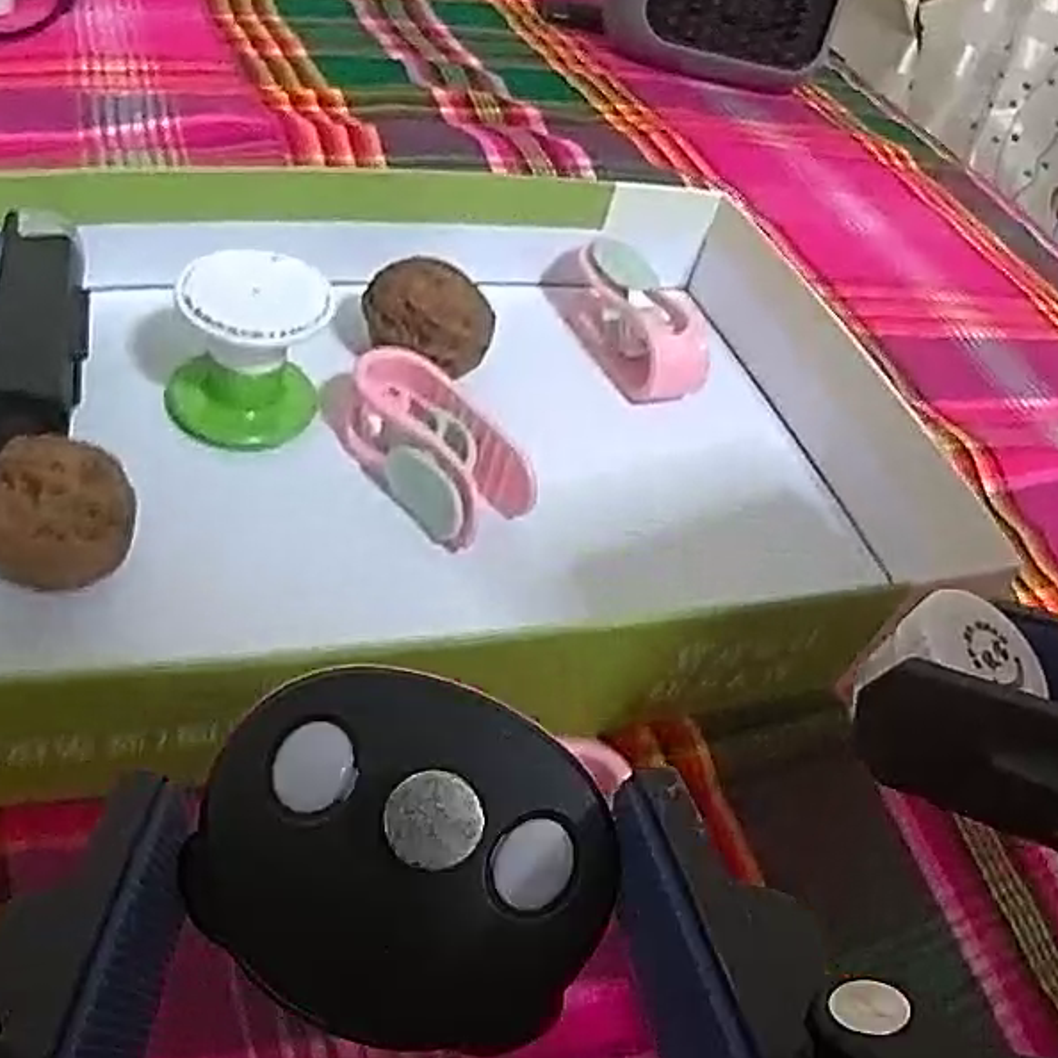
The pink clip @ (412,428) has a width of 2.7cm.
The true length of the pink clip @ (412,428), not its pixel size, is 4.1cm.
